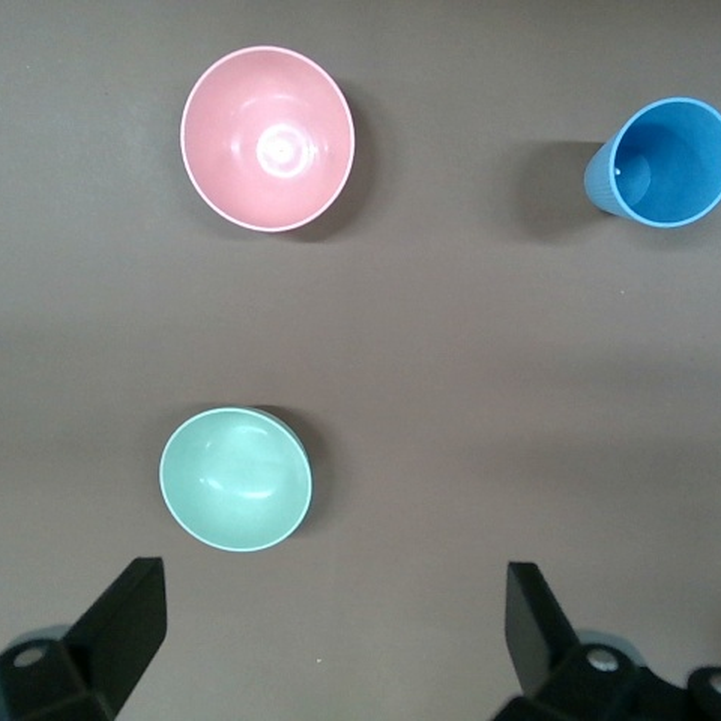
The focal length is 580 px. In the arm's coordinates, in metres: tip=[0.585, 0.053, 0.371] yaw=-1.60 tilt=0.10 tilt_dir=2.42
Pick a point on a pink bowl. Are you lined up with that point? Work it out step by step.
Pink bowl: pixel (268, 138)
Spot straight below the gripper: (388, 351)
Gap right in the image: about -0.098 m
Gap up in the image: about 0.183 m
Image right, in the arm's axes = (cos(yaw), sin(yaw)) = (cos(-1.60), sin(-1.60)) = (-0.029, -1.000)
Image up, in the arm's axes = (-sin(yaw), cos(yaw)) = (1.000, -0.029)
Move = gap right * image right + gap up * image up = -0.098 * (-0.029, -1.000) + 0.183 * (1.000, -0.029) = (0.186, 0.093) m
Goal = tip + move = (0.585, 0.053) + (0.186, 0.093) = (0.771, 0.146) m
Distance to move = sqrt(0.186^2 + 0.093^2) = 0.208 m
Lined up (within 0.02 m)? 0.208 >= 0.02, so no
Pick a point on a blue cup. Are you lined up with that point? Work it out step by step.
Blue cup: pixel (669, 162)
Spot straight below the gripper: (388, 351)
Gap right in the image: about 0.223 m
Gap up in the image: about 0.157 m
Image right, in the arm's axes = (cos(yaw), sin(yaw)) = (cos(-1.60), sin(-1.60)) = (-0.029, -1.000)
Image up, in the arm's axes = (-sin(yaw), cos(yaw)) = (1.000, -0.029)
Move = gap right * image right + gap up * image up = 0.223 * (-0.029, -1.000) + 0.157 * (1.000, -0.029) = (0.151, -0.228) m
Goal = tip + move = (0.585, 0.053) + (0.151, -0.228) = (0.736, -0.175) m
Distance to move = sqrt(0.151^2 + (-0.228)^2) = 0.273 m
Lined up (within 0.02 m)? 0.273 >= 0.02, so no
